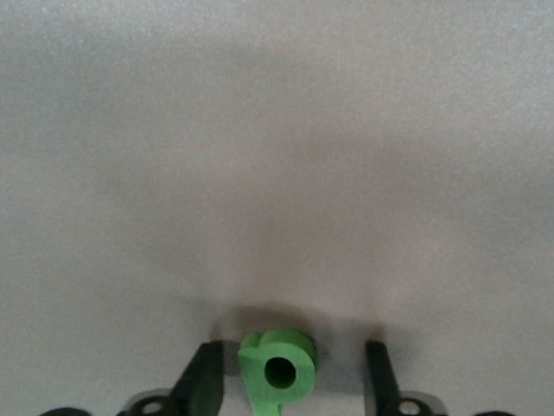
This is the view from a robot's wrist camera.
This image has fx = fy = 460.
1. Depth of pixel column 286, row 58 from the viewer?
About 12.9 cm
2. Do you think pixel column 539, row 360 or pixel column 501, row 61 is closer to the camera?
Pixel column 501, row 61
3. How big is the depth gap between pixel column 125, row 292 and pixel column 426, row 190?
About 2.3 cm
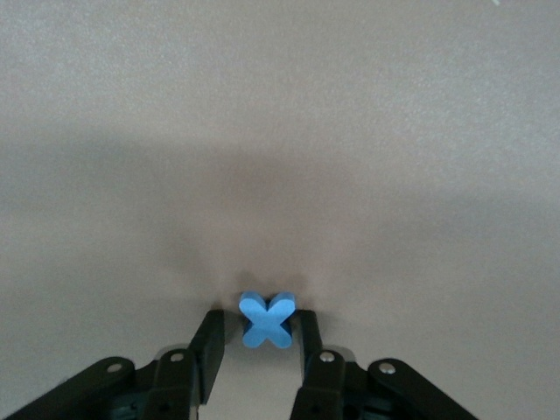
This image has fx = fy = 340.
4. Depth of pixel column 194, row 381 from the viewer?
About 10.2 cm
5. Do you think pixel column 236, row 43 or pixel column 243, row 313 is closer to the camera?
Pixel column 236, row 43
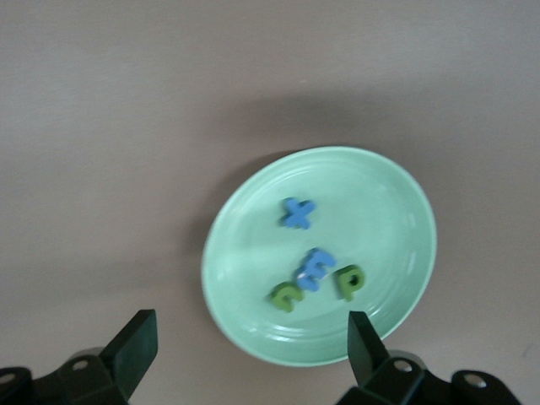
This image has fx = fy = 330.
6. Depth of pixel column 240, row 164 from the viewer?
About 26.3 cm
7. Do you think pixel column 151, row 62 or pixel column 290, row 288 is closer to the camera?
Pixel column 151, row 62
